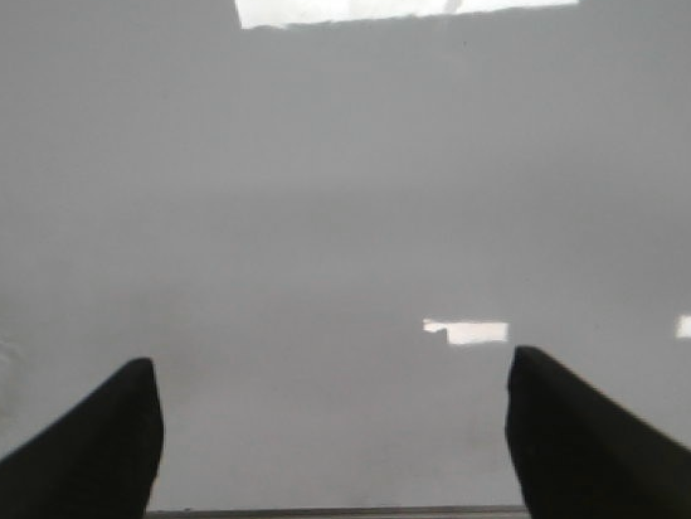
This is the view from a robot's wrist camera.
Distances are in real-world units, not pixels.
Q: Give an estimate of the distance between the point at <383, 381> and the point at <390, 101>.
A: Close to 141 mm.
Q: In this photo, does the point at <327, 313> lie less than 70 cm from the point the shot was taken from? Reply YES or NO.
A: YES
